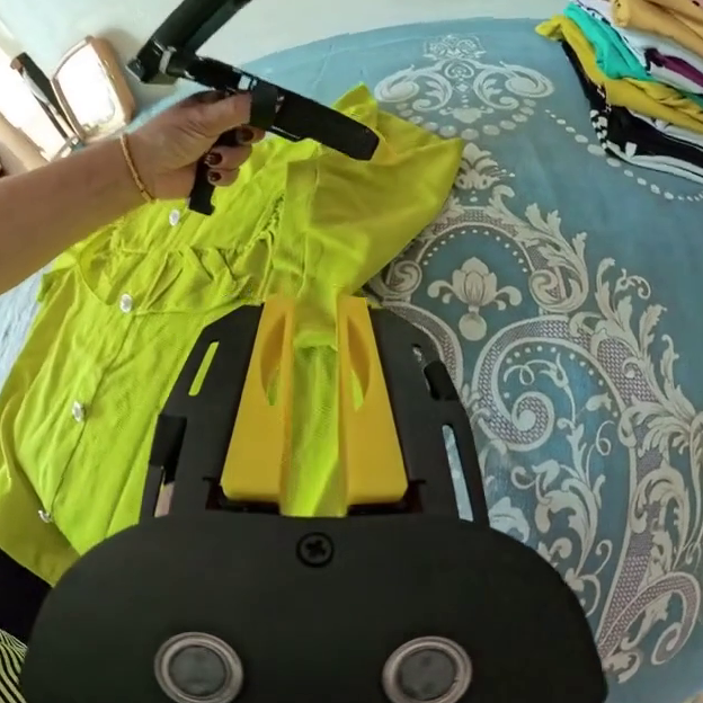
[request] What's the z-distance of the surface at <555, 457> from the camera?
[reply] about 18.1 cm
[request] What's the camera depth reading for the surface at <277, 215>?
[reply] about 31.7 cm
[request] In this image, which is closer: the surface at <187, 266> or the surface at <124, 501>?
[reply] the surface at <124, 501>
